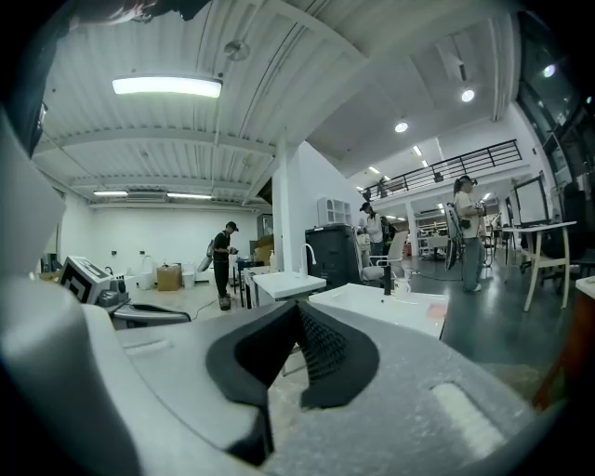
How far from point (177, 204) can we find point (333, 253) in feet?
15.06

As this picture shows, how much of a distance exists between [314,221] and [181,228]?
3.98 metres

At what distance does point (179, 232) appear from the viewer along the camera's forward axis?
3.56 m

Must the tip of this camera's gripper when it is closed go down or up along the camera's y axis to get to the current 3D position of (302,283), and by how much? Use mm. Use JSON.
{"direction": "down", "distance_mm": 359}

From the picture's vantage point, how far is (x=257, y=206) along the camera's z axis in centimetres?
458.7

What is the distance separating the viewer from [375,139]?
513.0 centimetres

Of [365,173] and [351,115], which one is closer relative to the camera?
[351,115]

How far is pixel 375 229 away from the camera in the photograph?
7.987ft

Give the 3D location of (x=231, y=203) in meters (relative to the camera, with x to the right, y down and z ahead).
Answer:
(-2.193, -1.036, 4.399)

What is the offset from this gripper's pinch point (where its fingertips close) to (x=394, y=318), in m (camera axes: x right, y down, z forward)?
(0.520, 0.394, 0.482)

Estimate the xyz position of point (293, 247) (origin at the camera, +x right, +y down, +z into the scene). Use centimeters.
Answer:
(-5.1, 16.8, 170.7)

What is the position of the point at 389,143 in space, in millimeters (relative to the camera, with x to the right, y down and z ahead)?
(4018, -3970, 4885)

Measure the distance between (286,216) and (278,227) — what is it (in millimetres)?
800

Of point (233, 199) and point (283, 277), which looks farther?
point (233, 199)

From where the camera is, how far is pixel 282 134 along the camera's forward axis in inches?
73.60

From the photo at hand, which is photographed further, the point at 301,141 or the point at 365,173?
the point at 365,173

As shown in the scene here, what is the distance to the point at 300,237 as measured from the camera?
5.855 feet

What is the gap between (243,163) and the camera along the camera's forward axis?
254.7 centimetres

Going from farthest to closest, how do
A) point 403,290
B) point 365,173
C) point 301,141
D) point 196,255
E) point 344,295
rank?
1. point 365,173
2. point 196,255
3. point 301,141
4. point 344,295
5. point 403,290

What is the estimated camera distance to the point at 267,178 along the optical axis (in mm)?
2837

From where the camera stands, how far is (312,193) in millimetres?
3108

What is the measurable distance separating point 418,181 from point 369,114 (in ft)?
10.86

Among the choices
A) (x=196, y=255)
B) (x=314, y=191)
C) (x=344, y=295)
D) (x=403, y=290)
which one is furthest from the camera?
(x=196, y=255)

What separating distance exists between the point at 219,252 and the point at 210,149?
1.92 metres

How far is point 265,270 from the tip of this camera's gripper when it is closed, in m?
1.85

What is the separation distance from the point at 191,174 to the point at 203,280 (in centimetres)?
312.8

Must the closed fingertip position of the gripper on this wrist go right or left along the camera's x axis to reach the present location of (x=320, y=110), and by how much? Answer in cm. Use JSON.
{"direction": "right", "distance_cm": 26.4}
